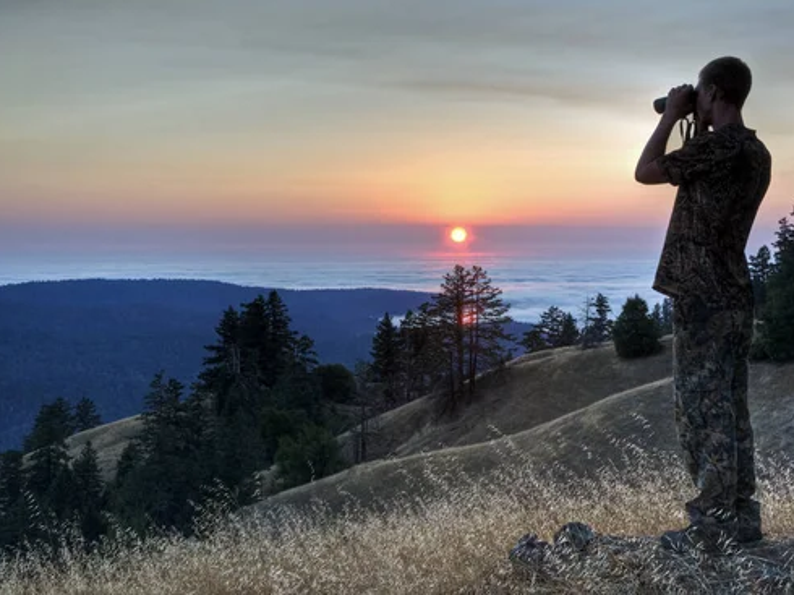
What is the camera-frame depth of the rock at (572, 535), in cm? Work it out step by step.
Opposite edges: (553, 537), (596, 537)
Physical size parallel to the image plane ≈ 31.3 cm
Size in pixels = 596 − 553 = 43 px
Focal length ≈ 770 px
Depth = focal length × physical size / size in pixels = 770 × 31.3 / 43 = 560.5 cm
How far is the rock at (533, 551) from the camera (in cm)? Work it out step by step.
Opposite edges: (510, 550), (551, 550)
Physical size parallel to the image plane ≈ 29.5 cm
Size in pixels = 551 − 510 = 41 px
Depth = focal length × physical size / size in pixels = 770 × 29.5 / 41 = 554.0 cm
